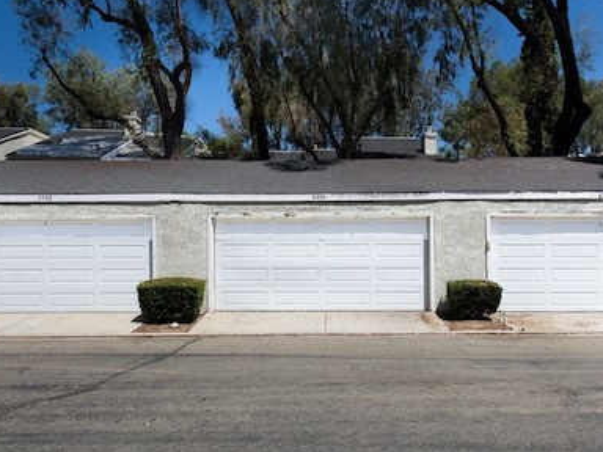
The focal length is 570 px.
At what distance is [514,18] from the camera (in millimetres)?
20621

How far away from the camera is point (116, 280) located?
13.4m

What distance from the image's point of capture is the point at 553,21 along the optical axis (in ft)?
64.0

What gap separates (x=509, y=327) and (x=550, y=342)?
156 centimetres

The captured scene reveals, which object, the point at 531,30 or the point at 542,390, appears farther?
the point at 531,30

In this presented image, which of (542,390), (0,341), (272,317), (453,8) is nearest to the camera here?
(542,390)

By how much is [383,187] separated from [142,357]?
709 centimetres

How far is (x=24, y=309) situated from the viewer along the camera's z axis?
529 inches

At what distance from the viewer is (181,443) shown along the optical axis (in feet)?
15.9

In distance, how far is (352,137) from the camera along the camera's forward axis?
74.0ft

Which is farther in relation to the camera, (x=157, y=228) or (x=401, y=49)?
(x=401, y=49)

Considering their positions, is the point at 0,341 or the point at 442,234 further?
the point at 442,234

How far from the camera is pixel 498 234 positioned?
12955mm

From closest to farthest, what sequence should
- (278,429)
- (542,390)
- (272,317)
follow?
1. (278,429)
2. (542,390)
3. (272,317)

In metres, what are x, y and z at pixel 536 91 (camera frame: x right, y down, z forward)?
(8.63, -4.92, 20.69)

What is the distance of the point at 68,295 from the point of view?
13374mm

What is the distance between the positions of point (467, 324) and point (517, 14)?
14012mm

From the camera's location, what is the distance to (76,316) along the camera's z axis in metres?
13.0

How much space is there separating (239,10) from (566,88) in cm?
1187

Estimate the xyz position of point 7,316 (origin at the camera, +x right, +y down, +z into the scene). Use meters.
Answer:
(-6.55, 2.03, 13.09)

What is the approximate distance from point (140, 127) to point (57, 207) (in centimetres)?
1973

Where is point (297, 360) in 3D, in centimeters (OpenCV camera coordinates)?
(-5, 196, 830)

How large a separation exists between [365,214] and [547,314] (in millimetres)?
4651
